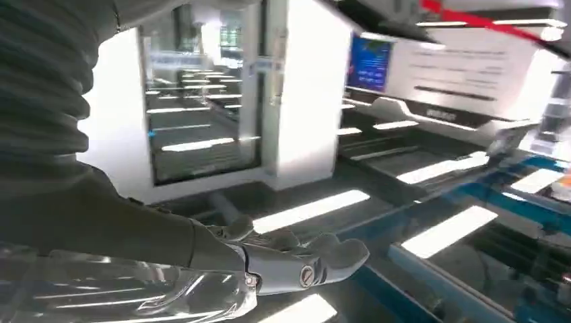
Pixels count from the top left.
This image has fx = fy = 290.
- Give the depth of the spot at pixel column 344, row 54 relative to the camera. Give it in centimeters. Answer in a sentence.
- Measured from the camera, the spot at pixel column 344, row 54 is 361.7 cm away.
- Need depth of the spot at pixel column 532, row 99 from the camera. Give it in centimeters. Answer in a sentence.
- The distance from the camera to the spot at pixel column 532, row 99 is 580.3 cm.
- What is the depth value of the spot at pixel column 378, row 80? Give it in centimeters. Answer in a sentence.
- From the viewpoint of this photo, the spot at pixel column 378, row 80 is 828.9 cm away.
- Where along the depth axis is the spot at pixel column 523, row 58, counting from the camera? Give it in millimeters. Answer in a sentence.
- The spot at pixel column 523, row 58 lies at roughly 5704 mm from the camera.
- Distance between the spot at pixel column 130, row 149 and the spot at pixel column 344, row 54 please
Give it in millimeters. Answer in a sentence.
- A string stretched from the spot at pixel column 130, row 149 to the spot at pixel column 344, row 54 would measure 2687 mm.
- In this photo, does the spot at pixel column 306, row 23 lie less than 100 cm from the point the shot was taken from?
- No.
